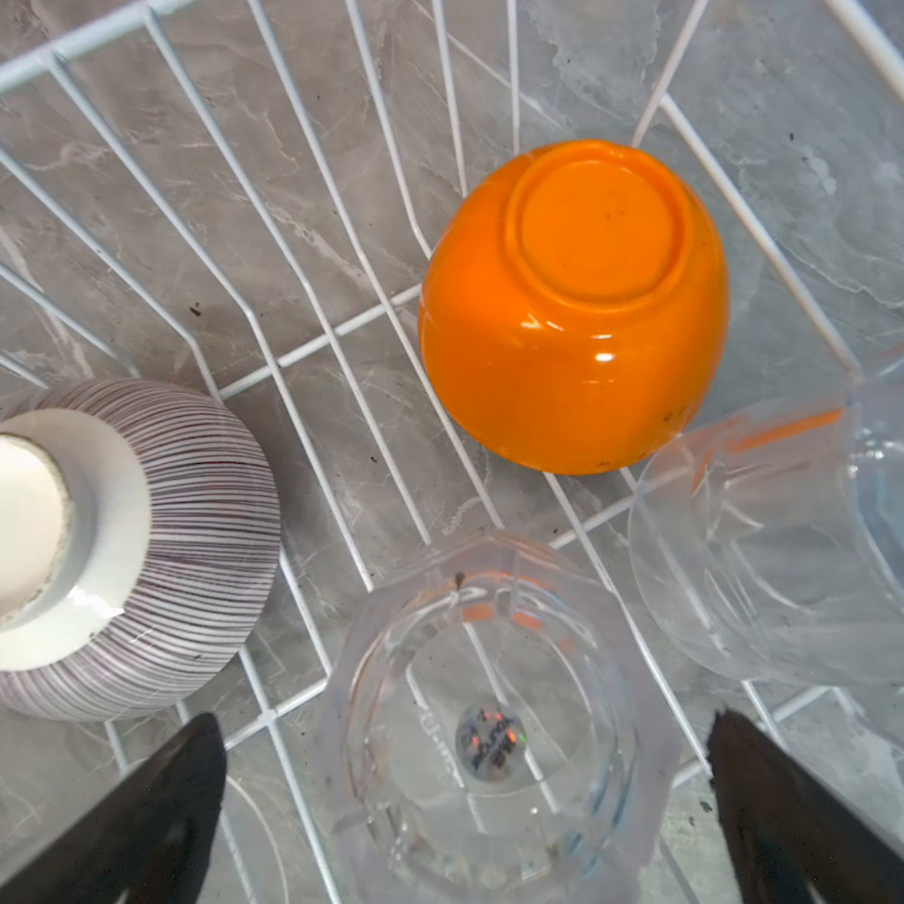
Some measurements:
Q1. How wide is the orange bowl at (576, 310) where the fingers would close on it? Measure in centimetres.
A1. Approx. 10.2 centimetres

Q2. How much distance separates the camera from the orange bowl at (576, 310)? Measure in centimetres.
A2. Approx. 14.6 centimetres

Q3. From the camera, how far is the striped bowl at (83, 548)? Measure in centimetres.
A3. Approx. 14.1 centimetres

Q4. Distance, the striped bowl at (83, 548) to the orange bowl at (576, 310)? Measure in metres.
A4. Approx. 0.149 metres

